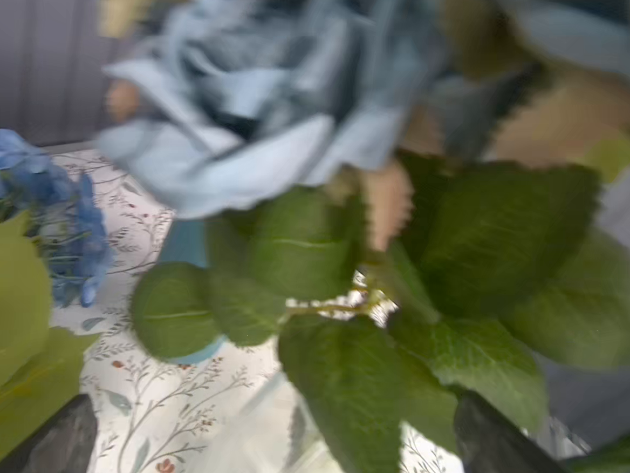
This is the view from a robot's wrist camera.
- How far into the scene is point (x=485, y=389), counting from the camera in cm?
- That's 10.8 centimeters.
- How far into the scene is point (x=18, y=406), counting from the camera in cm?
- That's 23.7 centimeters.
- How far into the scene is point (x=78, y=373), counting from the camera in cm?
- That's 27.0 centimeters.
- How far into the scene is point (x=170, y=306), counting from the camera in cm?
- That's 13.5 centimeters.
